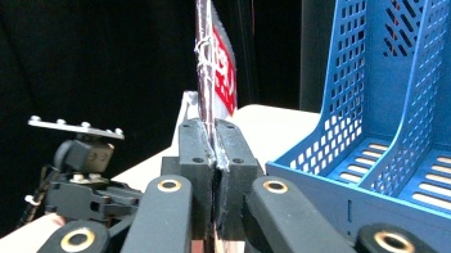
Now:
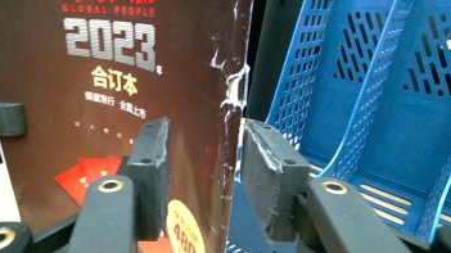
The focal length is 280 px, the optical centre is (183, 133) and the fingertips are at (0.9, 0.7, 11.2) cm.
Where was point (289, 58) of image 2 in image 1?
[333, 51]
